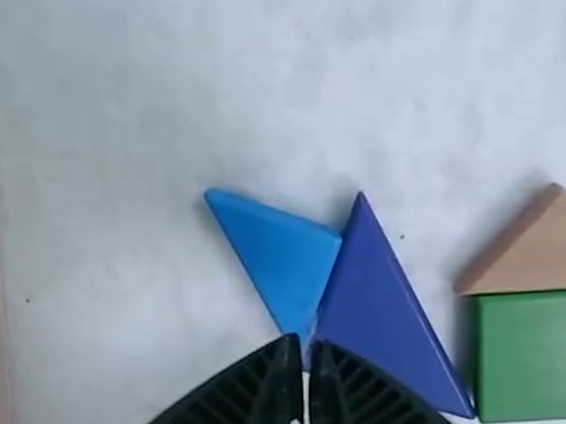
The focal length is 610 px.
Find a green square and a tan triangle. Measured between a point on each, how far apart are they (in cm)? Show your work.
Green square: at (550, 347), depth ≈ 14.9 cm
Tan triangle: at (555, 248), depth ≈ 14.2 cm
Difference across the image ≈ 2.4 cm
Depth difference = 14.9 - 14.2 = 0.7 cm
Distance = √(difference across the image² + depth difference²) = √(2.4² + 0.7²) = 2.5 cm
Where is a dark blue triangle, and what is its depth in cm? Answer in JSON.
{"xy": [370, 315], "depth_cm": 14.7}
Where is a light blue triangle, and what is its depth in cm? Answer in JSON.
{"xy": [286, 252], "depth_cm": 14.3}
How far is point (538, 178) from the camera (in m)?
0.145
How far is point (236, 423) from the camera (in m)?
0.105
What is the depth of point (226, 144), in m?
0.145
